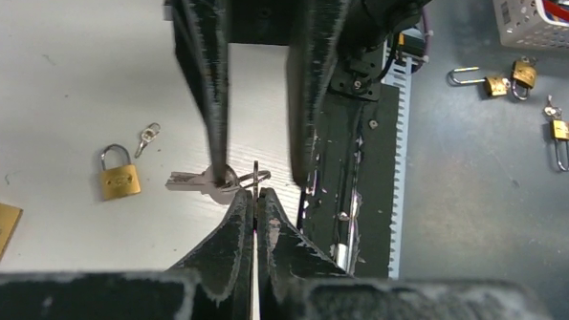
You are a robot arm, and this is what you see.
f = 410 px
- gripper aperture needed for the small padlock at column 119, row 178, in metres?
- 0.037m.
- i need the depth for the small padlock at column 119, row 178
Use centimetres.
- 42.9cm.
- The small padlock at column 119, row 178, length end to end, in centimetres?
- 5.9cm.
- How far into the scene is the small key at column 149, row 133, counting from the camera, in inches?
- 18.0in.
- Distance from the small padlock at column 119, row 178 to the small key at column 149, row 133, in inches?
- 2.4in.
